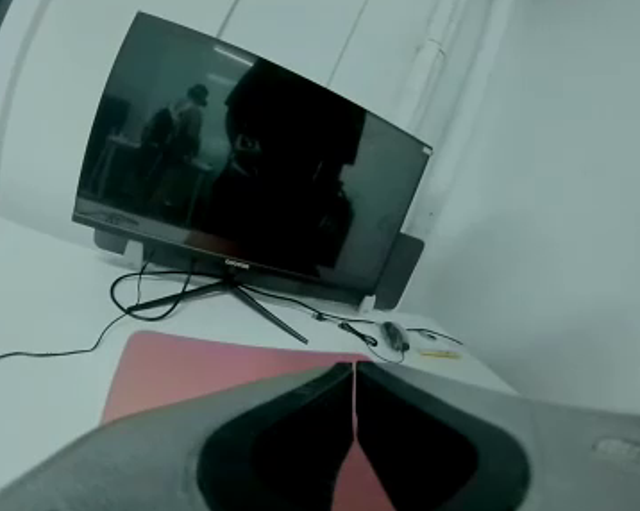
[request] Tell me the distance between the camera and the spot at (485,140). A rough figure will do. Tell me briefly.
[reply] Its depth is about 33 inches.
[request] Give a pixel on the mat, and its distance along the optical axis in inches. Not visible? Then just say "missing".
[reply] (192,374), 14 inches
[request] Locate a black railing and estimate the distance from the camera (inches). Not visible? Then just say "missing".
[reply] missing
